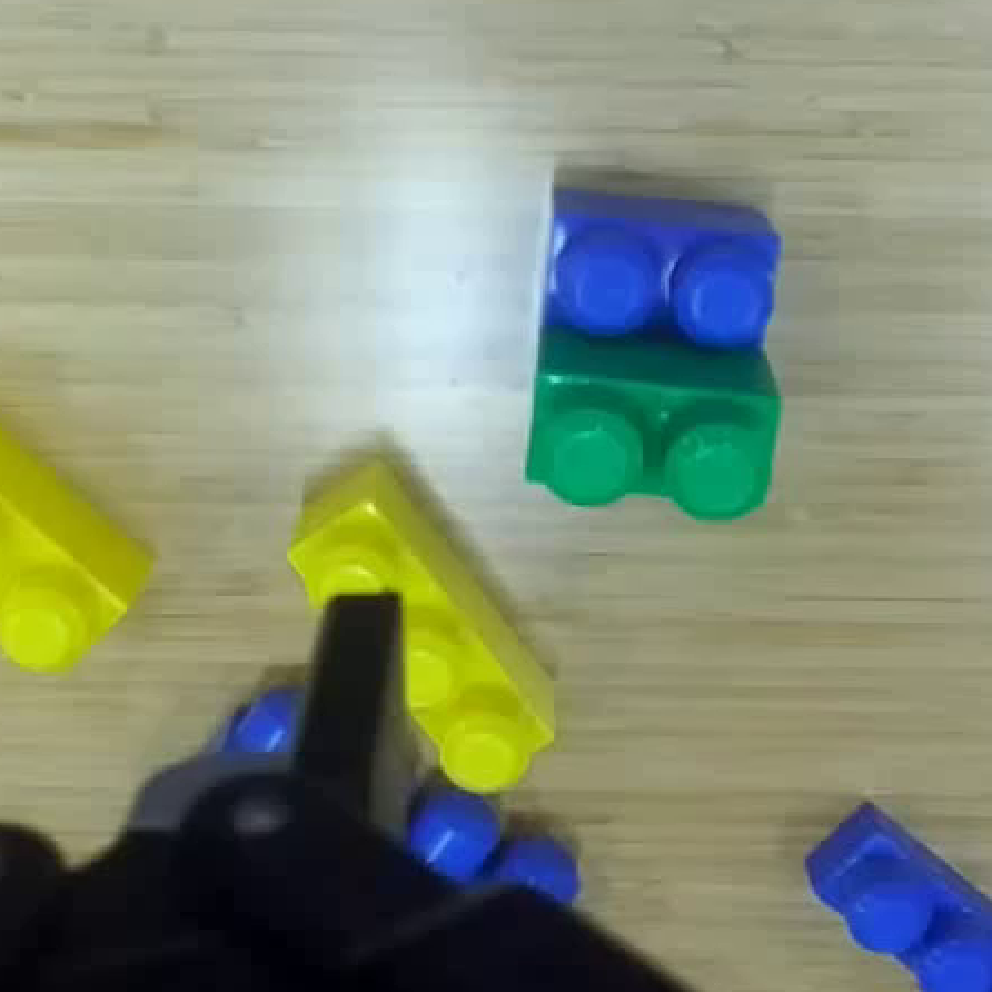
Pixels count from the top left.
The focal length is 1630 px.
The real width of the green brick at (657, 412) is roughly 4.1 centimeters.
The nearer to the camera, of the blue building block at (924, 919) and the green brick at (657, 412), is the green brick.
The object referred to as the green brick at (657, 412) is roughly 6.0 centimeters long.
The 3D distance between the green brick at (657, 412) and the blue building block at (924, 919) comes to 21.5 centimeters.
